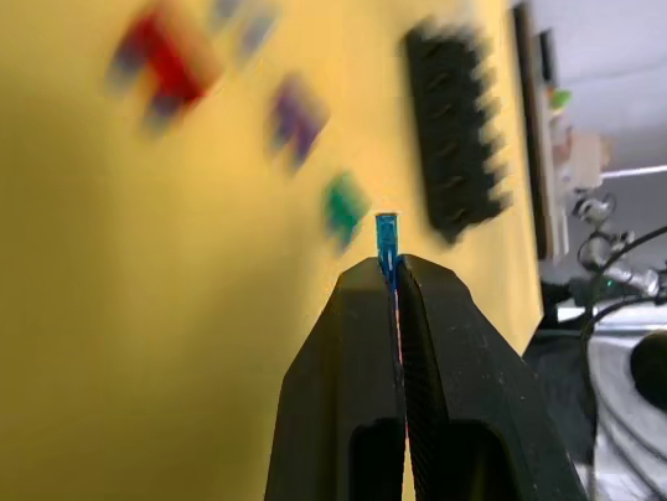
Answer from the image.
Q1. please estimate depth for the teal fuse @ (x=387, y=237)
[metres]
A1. 0.109 m

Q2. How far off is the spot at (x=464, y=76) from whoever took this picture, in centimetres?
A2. 23.1 cm

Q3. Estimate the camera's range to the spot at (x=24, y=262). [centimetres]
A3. 7.8 cm

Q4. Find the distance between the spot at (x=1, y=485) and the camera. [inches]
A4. 2.9 in

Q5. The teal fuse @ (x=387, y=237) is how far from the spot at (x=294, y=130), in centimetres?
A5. 5.4 cm

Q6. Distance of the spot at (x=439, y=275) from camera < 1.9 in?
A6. no

